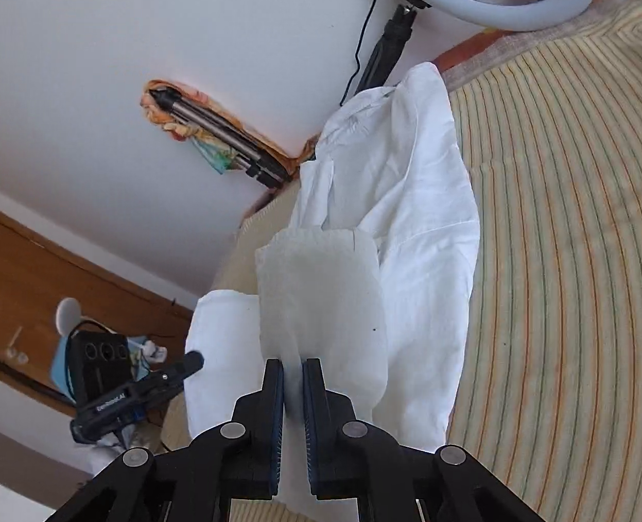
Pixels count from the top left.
depth reading for the spot at x=197, y=228 (m) = 1.031
nearer to lens (the spot at x=401, y=56 / the spot at x=541, y=255) = spot at x=541, y=255
range to the spot at x=339, y=170 (m) = 0.364
the spot at x=34, y=214 distance from lens (m) = 1.019
